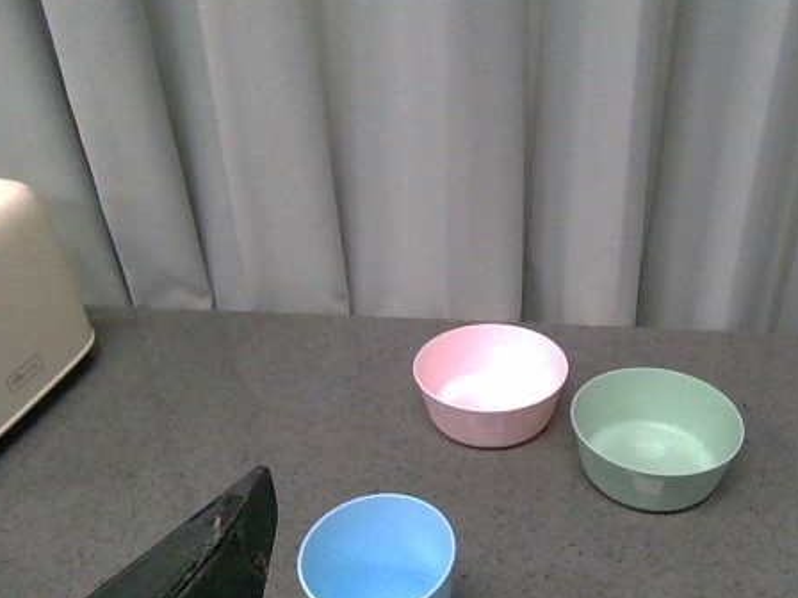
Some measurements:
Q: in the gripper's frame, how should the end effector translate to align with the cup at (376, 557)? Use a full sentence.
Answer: Centering the claw on the cup at (376, 557) means moving it 7 centimeters to the left and 24 centimeters down.
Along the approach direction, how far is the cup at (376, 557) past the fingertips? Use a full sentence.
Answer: The gripper's remaining advance to be level with the cup at (376, 557) is 20 centimeters.
